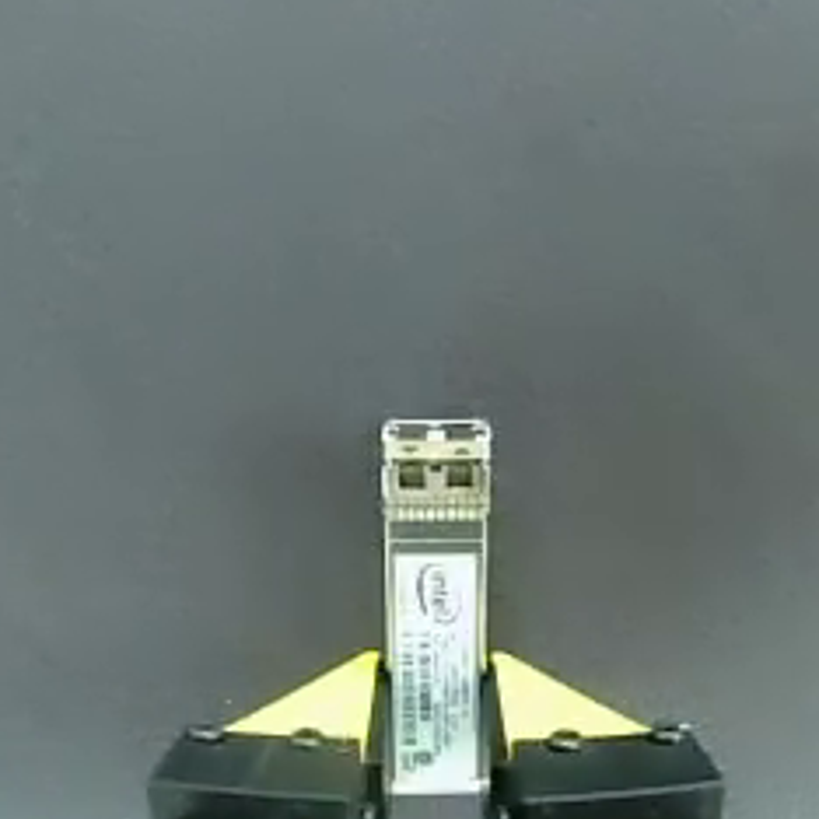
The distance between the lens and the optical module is 101 millimeters.
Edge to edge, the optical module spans 14 millimeters.
